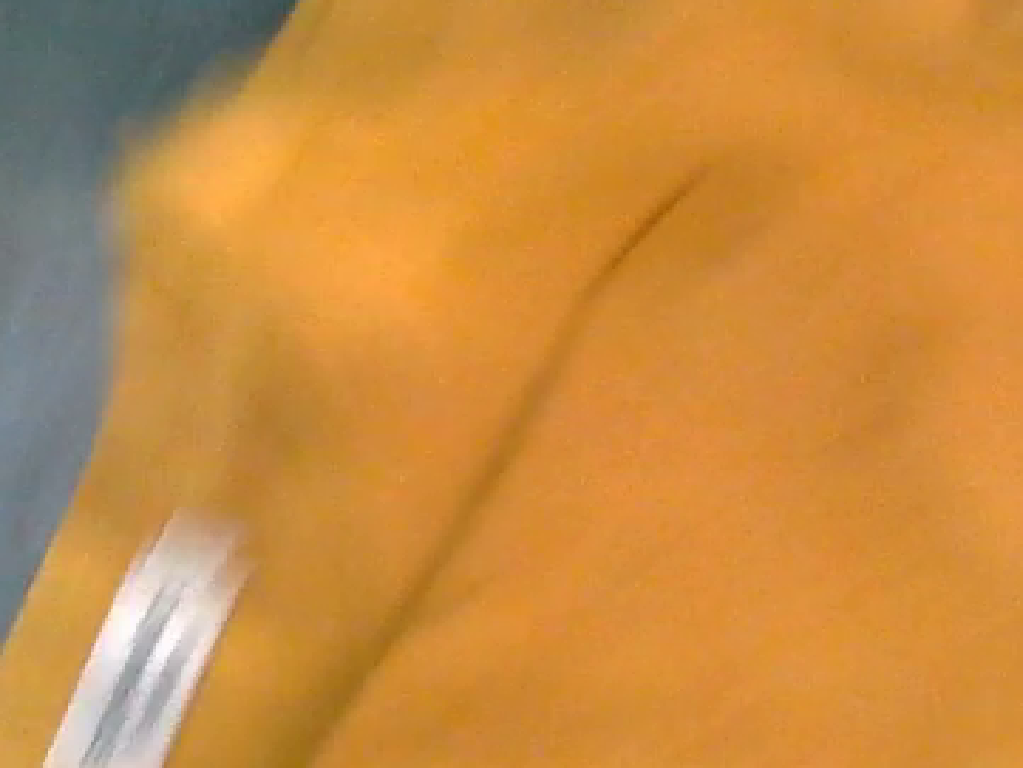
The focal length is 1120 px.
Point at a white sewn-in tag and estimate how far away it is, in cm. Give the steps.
Pixel: (165, 619)
Opposite edges: (95, 647), (194, 690)
Span in the image = √((194 − 95)² + (690 − 647)²) = 108 px
Physical span ≈ 1.7 cm
Depth = focal length × physical span / span in the image = 1120 × 1.7 / 108 = 17.6 cm
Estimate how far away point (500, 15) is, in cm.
19.6
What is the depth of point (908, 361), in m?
0.215
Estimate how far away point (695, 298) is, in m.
0.204
